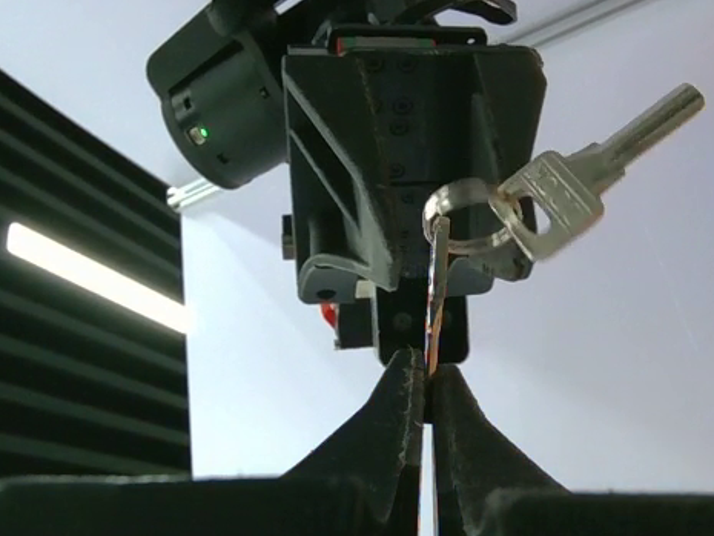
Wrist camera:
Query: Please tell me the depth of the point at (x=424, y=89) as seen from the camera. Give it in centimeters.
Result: 20
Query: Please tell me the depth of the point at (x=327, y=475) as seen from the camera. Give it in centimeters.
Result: 8
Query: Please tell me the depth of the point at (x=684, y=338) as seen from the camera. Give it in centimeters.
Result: 71
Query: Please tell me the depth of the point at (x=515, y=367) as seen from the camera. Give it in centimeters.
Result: 79
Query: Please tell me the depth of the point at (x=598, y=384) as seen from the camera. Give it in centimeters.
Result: 74
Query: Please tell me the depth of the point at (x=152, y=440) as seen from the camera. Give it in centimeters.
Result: 311
